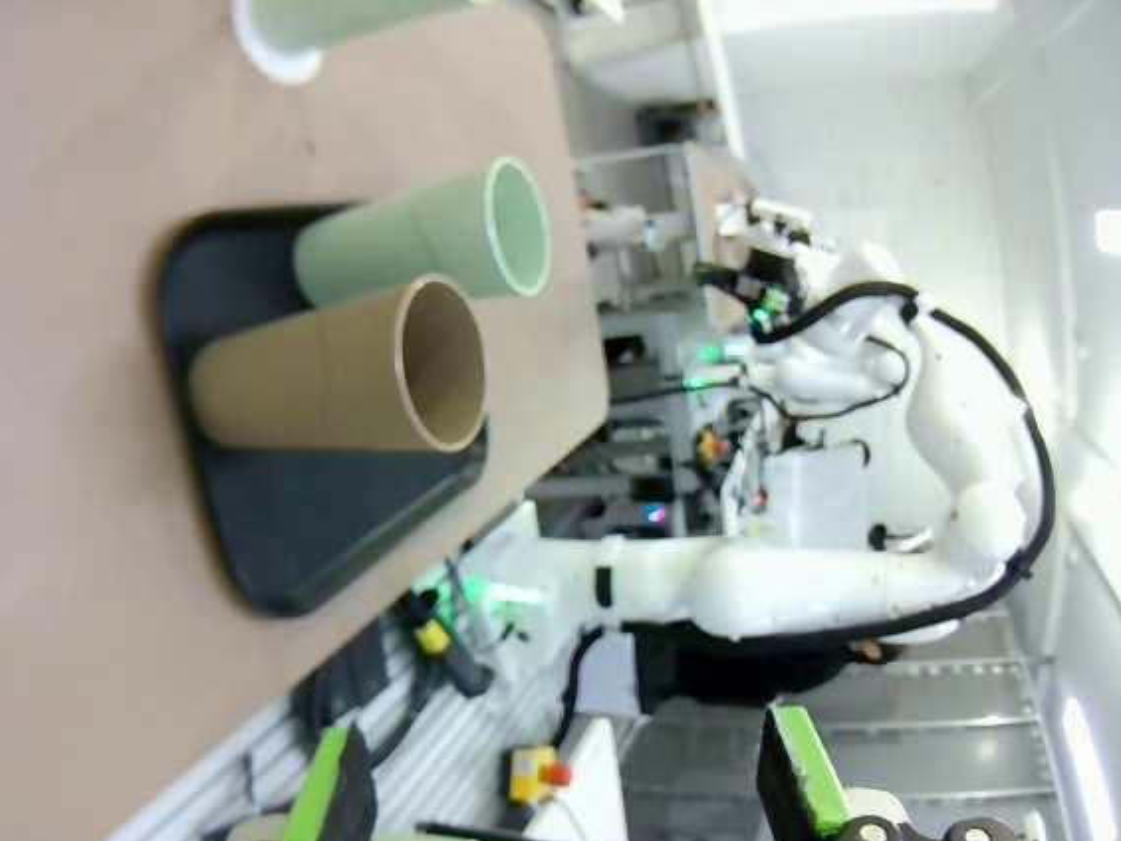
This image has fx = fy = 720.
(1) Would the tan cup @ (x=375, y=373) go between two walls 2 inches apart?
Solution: No
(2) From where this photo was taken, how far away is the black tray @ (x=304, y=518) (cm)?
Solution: 48.0 centimetres
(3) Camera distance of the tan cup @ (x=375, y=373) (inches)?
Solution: 12.4 inches
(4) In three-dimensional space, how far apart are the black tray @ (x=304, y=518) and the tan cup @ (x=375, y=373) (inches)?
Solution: 7.7 inches
